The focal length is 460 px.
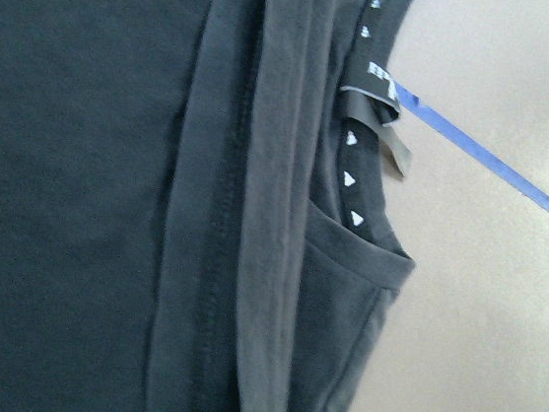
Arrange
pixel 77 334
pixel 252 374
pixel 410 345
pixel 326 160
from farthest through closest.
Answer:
pixel 410 345
pixel 326 160
pixel 252 374
pixel 77 334

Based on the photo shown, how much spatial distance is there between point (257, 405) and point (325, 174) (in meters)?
0.097

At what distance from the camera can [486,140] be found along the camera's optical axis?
10.84 inches

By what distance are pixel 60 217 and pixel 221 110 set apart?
0.070m

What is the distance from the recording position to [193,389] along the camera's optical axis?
0.536ft

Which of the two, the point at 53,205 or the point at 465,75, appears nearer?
the point at 53,205

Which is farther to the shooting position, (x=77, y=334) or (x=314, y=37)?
(x=314, y=37)

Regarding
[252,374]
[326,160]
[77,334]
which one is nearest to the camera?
[77,334]

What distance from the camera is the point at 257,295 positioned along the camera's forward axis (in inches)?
6.87

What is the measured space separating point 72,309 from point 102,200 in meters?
0.036

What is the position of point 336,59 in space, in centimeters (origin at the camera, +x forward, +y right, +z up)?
(21.2, 2.9, 6.8)

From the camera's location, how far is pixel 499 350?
26.2cm

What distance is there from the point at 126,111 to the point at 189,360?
91 mm

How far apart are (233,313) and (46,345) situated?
0.063 metres

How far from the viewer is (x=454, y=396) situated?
24.0 cm

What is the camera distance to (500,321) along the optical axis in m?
0.265

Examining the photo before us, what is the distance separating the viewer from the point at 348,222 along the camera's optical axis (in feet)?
0.689

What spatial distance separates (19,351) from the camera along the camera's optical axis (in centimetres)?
13.8

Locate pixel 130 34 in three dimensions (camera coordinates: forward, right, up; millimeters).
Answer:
(163, -52, 62)

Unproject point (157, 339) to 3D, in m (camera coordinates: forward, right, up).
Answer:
(0.159, -0.041, -0.046)

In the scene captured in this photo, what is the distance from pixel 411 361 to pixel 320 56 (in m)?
0.153

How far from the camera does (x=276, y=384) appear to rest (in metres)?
0.174

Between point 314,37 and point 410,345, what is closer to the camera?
point 314,37
